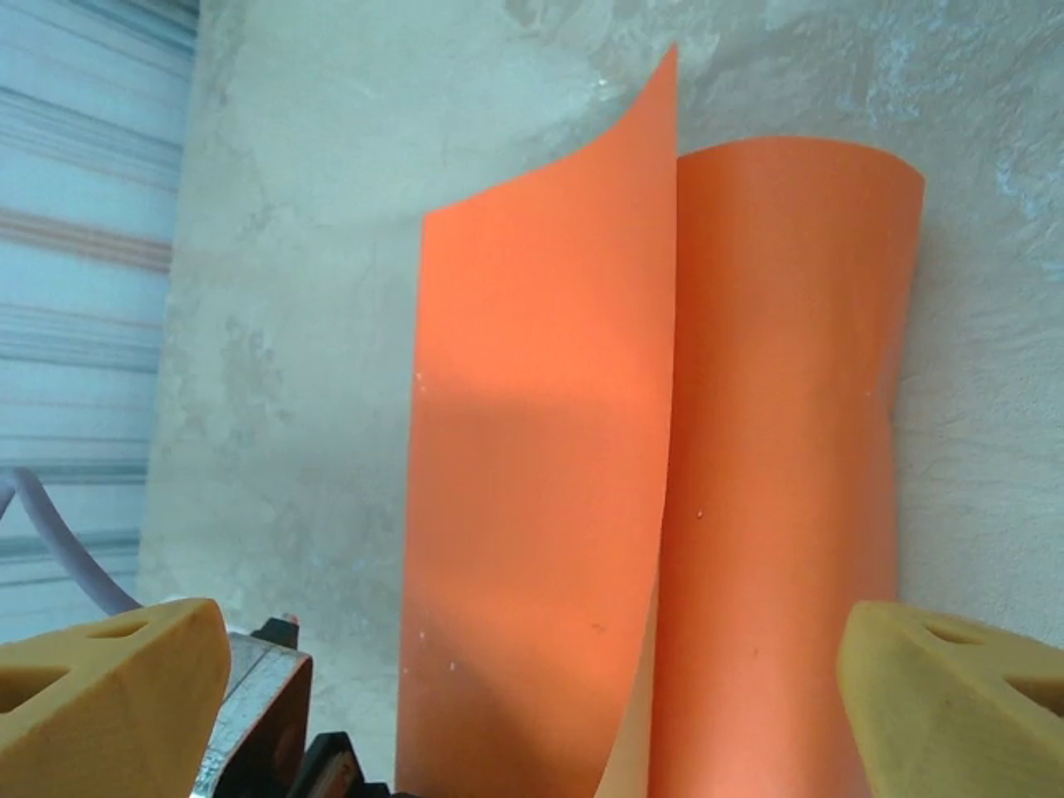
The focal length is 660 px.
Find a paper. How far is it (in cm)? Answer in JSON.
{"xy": [559, 275], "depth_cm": 19.8}
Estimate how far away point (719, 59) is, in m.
0.248
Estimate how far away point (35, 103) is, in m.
0.587
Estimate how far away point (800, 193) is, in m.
0.154
